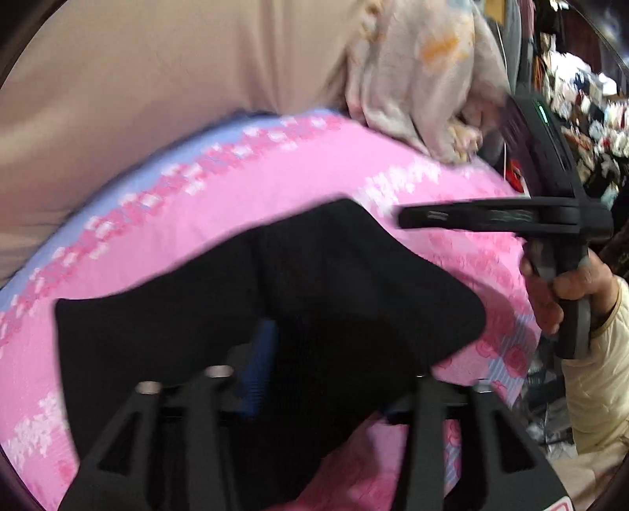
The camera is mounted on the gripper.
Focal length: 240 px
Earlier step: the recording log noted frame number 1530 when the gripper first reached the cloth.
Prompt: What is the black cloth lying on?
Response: A pink flowered bedcover

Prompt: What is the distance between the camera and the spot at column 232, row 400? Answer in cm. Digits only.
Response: 6.7

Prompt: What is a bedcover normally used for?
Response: Covering a bed

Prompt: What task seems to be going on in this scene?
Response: A piece of black fabric is being handled on a bed with grippers, possibly to fold it.

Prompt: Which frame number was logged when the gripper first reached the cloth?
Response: The log noted frame number 1530.

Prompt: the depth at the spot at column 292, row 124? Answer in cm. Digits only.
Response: 46.8

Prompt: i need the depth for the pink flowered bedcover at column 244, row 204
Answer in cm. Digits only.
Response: 30.0

